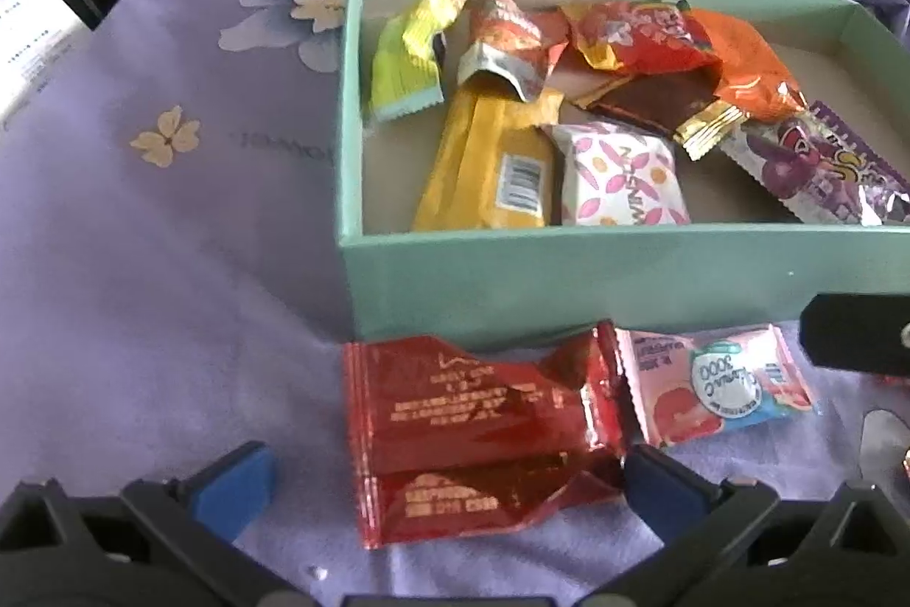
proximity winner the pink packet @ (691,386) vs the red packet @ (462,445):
red packet
